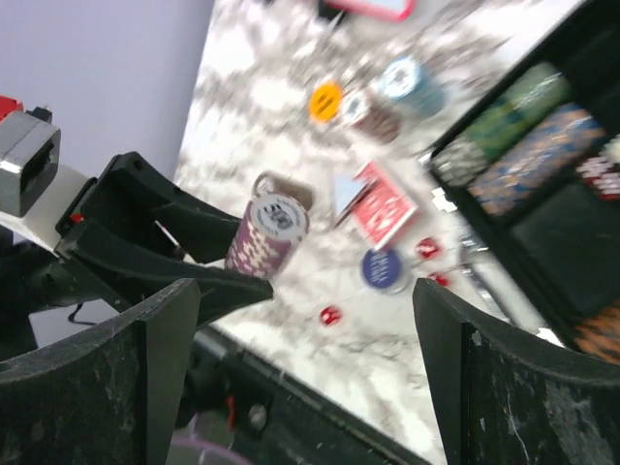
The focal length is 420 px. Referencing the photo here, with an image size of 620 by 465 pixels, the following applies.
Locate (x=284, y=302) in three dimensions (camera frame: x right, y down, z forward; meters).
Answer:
(-0.033, 0.092, 0.550)

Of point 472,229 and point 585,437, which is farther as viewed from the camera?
point 472,229

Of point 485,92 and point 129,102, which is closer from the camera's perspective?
point 485,92

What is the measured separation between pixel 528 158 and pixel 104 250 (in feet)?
1.036

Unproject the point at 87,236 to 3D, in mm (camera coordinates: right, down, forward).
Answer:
(-124, 2, 237)

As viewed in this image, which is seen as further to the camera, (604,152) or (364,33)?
(364,33)

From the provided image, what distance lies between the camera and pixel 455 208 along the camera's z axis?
37.9 cm

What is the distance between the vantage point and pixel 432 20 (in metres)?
0.451

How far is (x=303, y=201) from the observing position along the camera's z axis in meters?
0.520

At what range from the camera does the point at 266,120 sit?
602 millimetres

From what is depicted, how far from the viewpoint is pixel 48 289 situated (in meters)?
0.286

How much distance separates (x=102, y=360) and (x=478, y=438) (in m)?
0.080

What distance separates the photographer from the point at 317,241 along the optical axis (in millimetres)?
525

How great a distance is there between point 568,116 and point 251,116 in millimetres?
429

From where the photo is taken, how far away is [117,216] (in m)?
0.276

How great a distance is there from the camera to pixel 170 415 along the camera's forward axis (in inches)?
4.79
